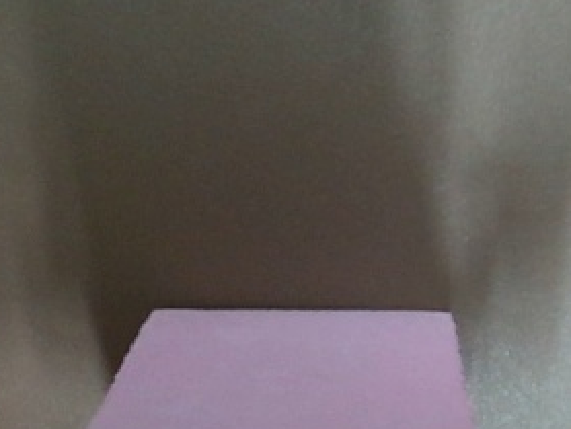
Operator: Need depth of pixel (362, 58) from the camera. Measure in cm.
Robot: 14.9 cm
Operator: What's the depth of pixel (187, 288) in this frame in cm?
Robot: 16.7 cm
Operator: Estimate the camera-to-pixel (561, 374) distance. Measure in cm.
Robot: 16.4 cm
